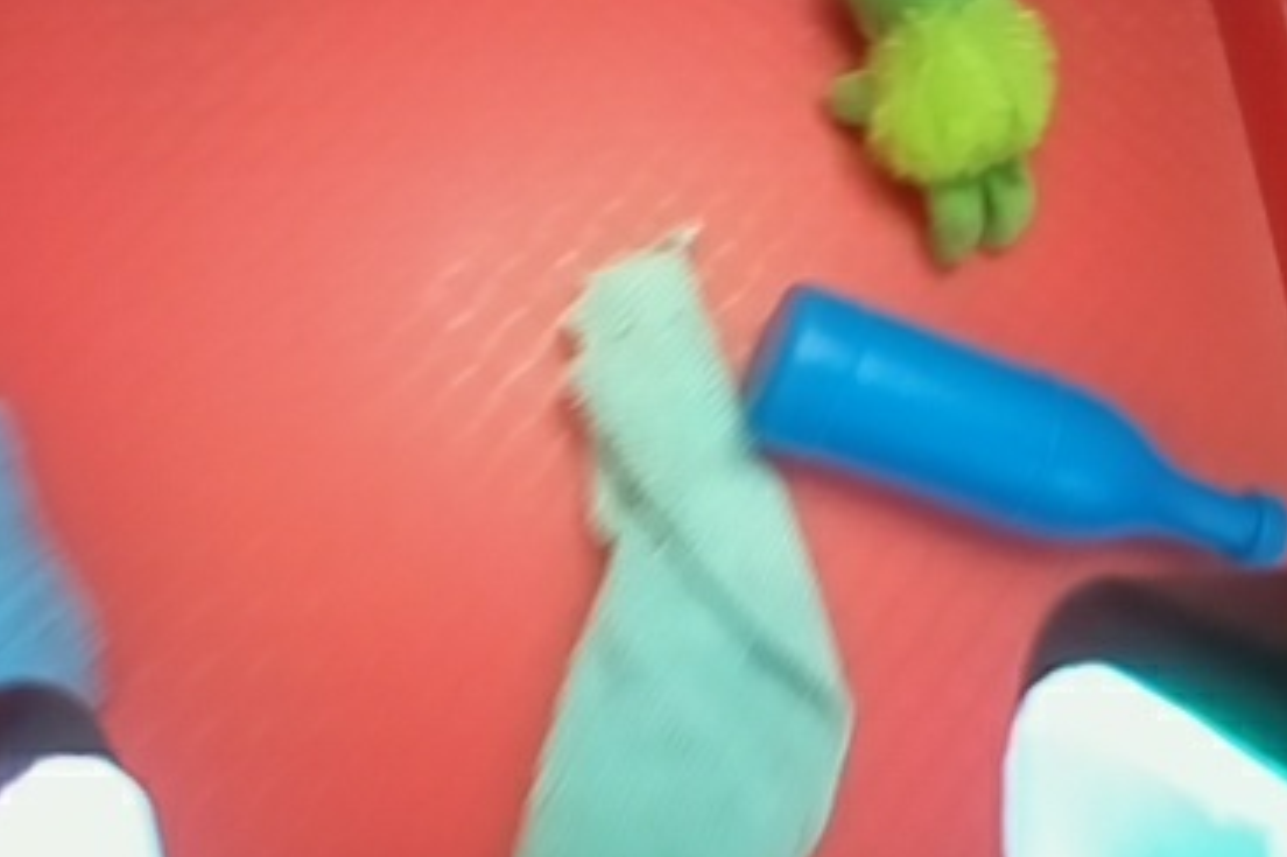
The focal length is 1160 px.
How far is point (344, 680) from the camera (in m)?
0.226
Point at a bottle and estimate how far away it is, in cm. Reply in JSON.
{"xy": [858, 393], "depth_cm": 21.8}
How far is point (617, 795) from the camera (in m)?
0.214
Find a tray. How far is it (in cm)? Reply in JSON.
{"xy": [183, 64], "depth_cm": 25.4}
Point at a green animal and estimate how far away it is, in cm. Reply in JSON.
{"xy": [953, 96], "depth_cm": 23.4}
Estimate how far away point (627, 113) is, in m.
0.257
